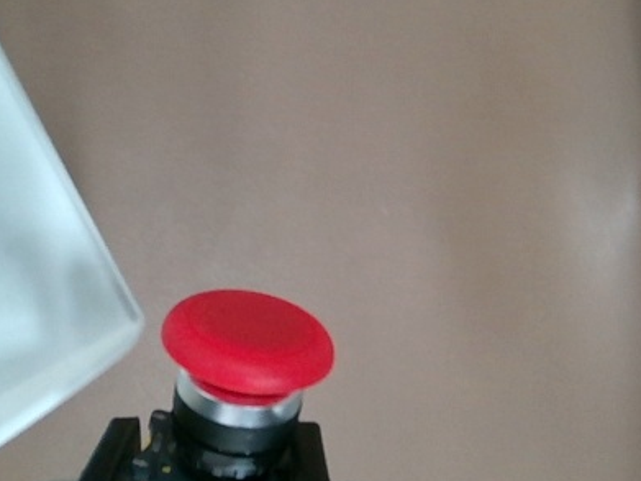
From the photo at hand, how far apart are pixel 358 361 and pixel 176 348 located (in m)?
0.335

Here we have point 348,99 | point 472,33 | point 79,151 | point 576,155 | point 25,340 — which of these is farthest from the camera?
point 576,155

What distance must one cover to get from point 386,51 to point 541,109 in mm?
134

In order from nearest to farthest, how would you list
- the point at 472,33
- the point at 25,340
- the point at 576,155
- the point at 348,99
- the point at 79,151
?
1. the point at 25,340
2. the point at 79,151
3. the point at 348,99
4. the point at 472,33
5. the point at 576,155

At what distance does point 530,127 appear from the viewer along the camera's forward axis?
0.495m

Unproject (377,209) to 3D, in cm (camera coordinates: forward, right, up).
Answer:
(45.6, 4.0, 2.2)

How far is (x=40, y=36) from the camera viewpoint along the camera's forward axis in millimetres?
375

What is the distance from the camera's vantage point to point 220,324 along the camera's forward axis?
0.462 feet

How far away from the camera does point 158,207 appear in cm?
40.5

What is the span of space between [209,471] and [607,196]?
1.526 feet

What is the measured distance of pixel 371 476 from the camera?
466 millimetres

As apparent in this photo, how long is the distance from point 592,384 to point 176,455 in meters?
0.462

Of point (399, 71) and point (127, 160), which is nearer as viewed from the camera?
point (127, 160)

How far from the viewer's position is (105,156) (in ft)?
1.286

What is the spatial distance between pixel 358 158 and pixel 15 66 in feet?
0.762

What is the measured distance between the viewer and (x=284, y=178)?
0.432m

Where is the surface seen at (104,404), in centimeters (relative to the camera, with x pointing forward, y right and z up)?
(39.9, -14.0, -10.6)

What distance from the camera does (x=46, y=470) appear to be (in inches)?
15.34

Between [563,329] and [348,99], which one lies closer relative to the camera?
[348,99]

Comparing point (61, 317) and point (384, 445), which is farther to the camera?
point (384, 445)

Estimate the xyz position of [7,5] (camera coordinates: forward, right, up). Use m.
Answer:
(0.367, -0.191, 0.144)

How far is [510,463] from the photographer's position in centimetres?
50.5

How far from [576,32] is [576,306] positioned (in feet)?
0.697
